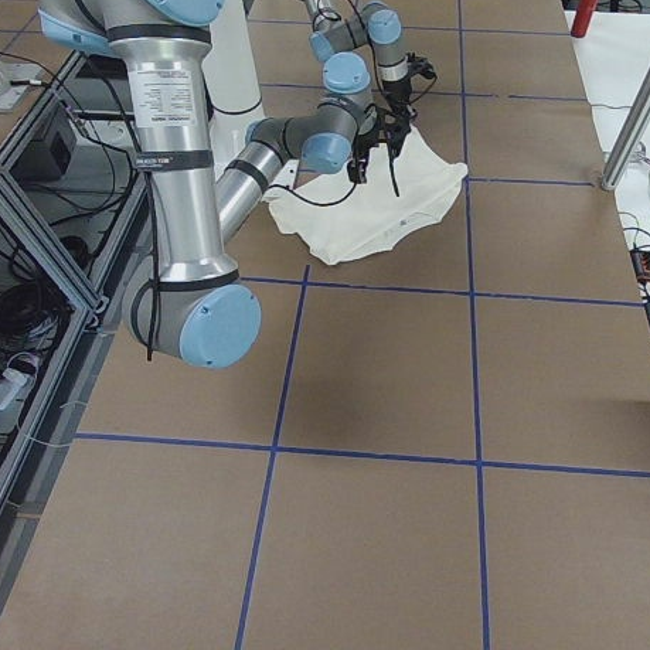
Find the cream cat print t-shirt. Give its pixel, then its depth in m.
(333, 220), 1.347 m
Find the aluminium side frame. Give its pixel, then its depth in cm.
(21, 238), 173.5 cm
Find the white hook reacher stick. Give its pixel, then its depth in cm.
(642, 153), 166.7 cm
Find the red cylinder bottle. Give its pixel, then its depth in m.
(582, 19), 2.056 m
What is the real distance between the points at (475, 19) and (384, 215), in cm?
108.2
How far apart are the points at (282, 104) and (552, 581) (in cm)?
146.5
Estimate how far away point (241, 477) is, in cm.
98.7
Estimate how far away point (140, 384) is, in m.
1.10
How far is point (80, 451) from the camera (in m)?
1.01
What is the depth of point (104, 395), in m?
1.08
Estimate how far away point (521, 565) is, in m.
0.90
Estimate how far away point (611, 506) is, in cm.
95.6
